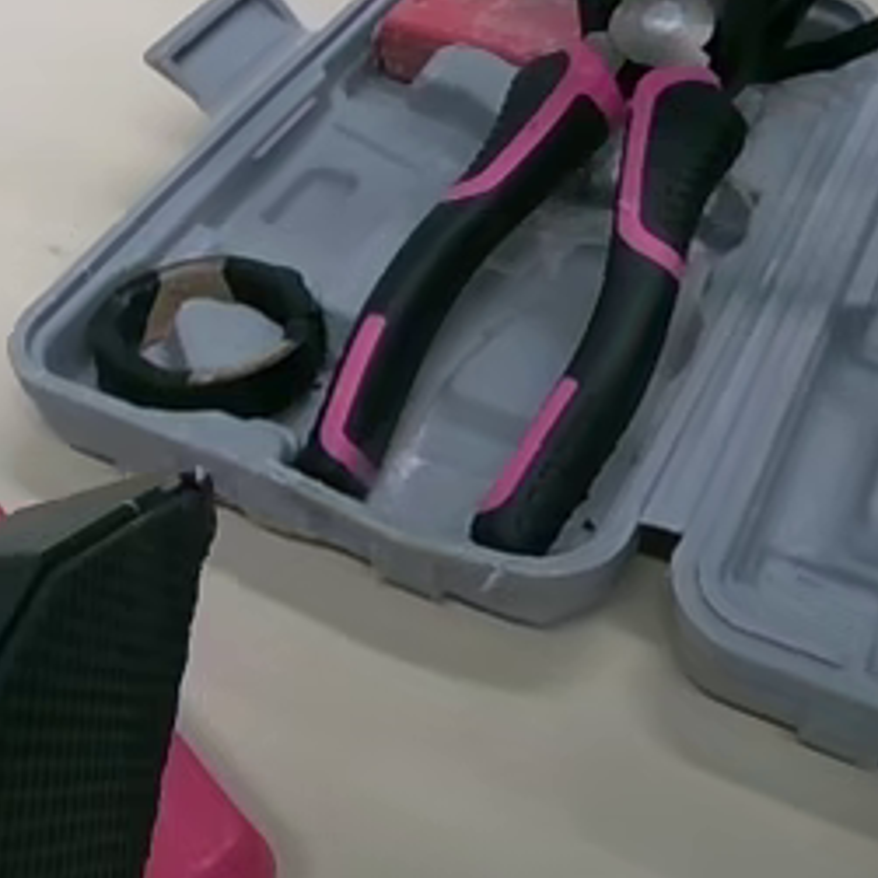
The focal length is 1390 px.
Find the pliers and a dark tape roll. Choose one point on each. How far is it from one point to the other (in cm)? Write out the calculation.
Pliers: pixel (585, 92), depth ≈ 27.0 cm
Dark tape roll: pixel (134, 320), depth ≈ 26.9 cm
Gap in the image plane ≈ 9.8 cm
Depth gap = 27.0 − 26.9 = 0.1 cm
Distance = √(gap in the image plane² + depth gap²) = √(9.8² + 0.1²) = 9.8 cm
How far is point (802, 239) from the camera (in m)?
0.287
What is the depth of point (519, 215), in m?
0.268
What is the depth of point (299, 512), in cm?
23.7
